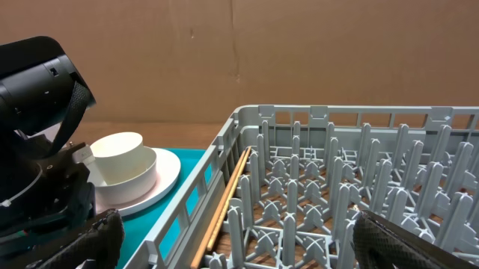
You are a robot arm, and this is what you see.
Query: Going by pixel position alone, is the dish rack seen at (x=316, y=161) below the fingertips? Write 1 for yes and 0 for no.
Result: 0
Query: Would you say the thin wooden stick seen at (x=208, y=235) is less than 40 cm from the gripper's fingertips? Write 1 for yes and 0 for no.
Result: 1
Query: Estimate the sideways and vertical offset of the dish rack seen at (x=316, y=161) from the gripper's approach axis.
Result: right: 13.8 cm, down: 15.0 cm
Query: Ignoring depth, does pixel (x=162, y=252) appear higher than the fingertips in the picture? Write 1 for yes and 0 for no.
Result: 0
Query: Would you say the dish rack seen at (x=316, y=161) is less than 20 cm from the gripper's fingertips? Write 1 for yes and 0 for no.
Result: 0
